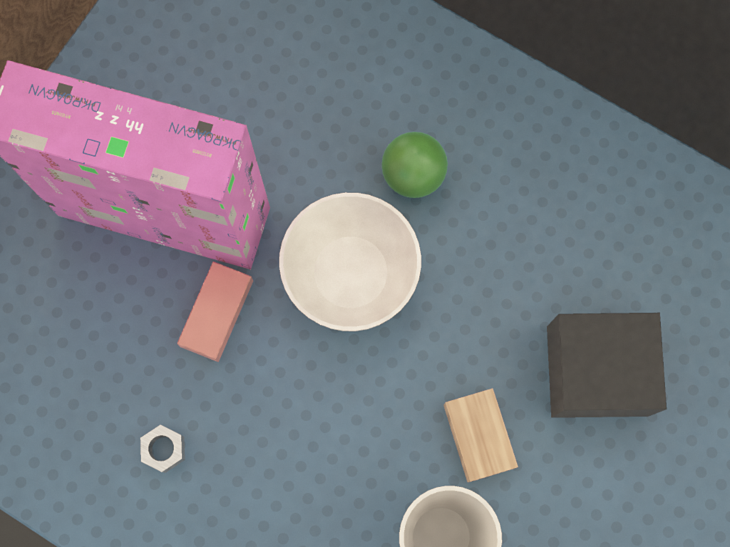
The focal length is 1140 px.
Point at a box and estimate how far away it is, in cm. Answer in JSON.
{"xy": [134, 164], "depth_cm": 75.6}
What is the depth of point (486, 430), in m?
0.900
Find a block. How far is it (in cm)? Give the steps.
Pixel: (480, 435)
Opposite edges: (468, 396), (492, 474)
Span in the image = sqrt((492 - 468)**2 + (474 - 396)**2) = 82 px
True span ~ 6.4 cm
Depth = focal length * true span / span in the image = 1140 * 6.4 / 82 = 89.0 cm
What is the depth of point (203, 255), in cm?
94.8
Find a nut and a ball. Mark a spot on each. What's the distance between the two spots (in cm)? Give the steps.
Nut: pixel (148, 445), depth ~ 90.2 cm
Ball: pixel (414, 164), depth ~ 91.5 cm
Gap in the image plane ~ 30.7 cm
Depth gap = 91.5 - 90.2 = 1.3 cm
Total distance = sqrt(gap in the image plane**2 + depth gap**2) = sqrt(30.7**2 + 1.3**2) = 30.7 cm
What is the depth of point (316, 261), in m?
0.947
